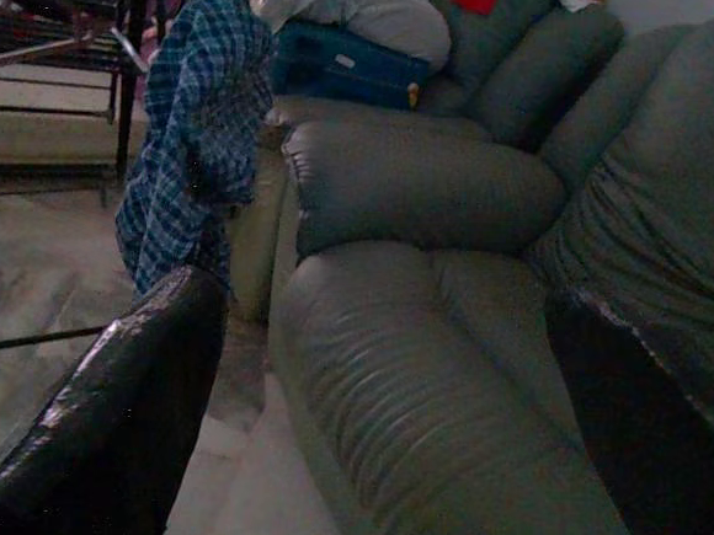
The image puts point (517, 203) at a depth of 858 mm.
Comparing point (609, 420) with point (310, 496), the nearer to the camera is point (609, 420).
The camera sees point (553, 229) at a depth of 877 mm.
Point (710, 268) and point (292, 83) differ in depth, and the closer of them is point (710, 268).
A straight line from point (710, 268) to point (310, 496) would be 693 mm long.
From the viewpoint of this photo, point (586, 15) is 1031 mm away.
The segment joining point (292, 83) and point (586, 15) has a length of 626 mm.
